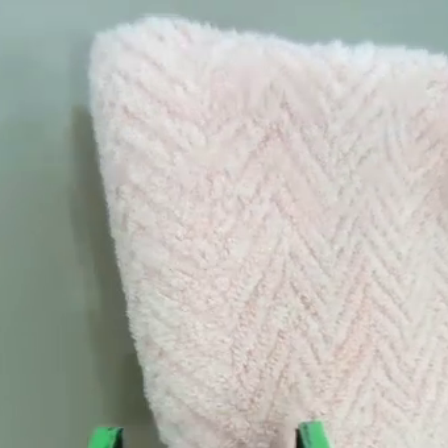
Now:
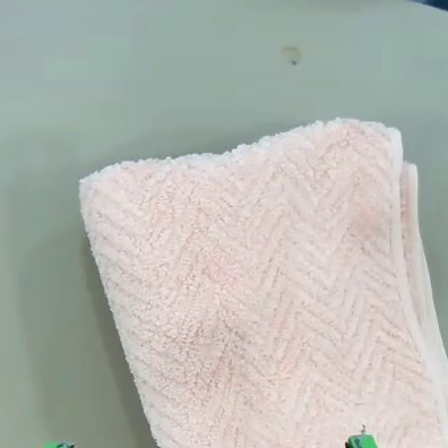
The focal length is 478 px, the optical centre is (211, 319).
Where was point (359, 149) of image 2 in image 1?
out of view
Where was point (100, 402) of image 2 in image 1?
[66, 370]
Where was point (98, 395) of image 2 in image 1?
[63, 360]
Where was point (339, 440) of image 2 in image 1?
out of view
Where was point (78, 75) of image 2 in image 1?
out of view
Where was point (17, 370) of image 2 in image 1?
out of view
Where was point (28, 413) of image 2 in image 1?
out of view
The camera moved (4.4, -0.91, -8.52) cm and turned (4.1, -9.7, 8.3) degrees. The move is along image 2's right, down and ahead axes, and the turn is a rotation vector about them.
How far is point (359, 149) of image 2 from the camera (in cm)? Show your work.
Match in image 1: out of view, so can't triangulate
Depth by eye ≈ 25.2 cm
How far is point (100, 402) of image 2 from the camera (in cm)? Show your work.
Match in image 1: (66, 370)
Lens distortion: too large to triangulate
Depth by eye ≈ 27.8 cm
